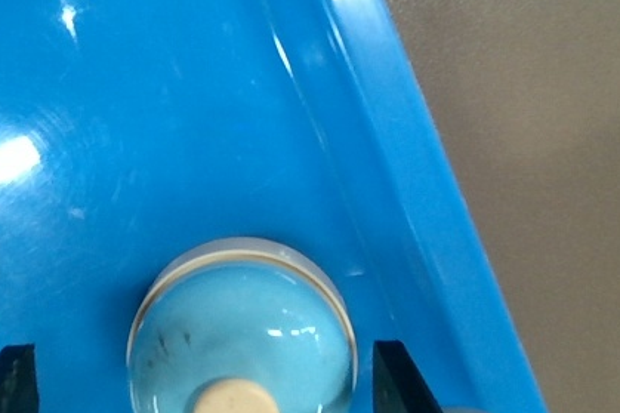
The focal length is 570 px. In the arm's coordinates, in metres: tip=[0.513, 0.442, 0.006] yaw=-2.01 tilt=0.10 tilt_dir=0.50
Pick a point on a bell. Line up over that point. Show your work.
Bell: pixel (241, 369)
Spot straight below the gripper: (204, 352)
Gap right in the image ≈ 0.013 m
Gap up in the image ≈ 0.010 m, after correcting for the viewing angle (in raw pixels, the point is below the landing spot)
Image right, in the arm's axes = (cos(yaw), sin(yaw)) = (cos(-2.01), sin(-2.01)) = (-0.425, -0.905)
Image up, in the arm's axes = (-sin(yaw), cos(yaw)) = (0.905, -0.425)
Move = gap right × image right + gap up × image up = 0.013 × (-0.425, -0.905) + 0.010 × (0.905, -0.425) = (0.004, -0.016) m
Goal = tip + move = (0.513, 0.442) + (0.004, -0.016) = (0.517, 0.426) m
Length of the move = √(0.004² + (-0.016)²) = 0.016 m
Already lined up (within 0.02 m)? 0.016 < 0.02, so yes
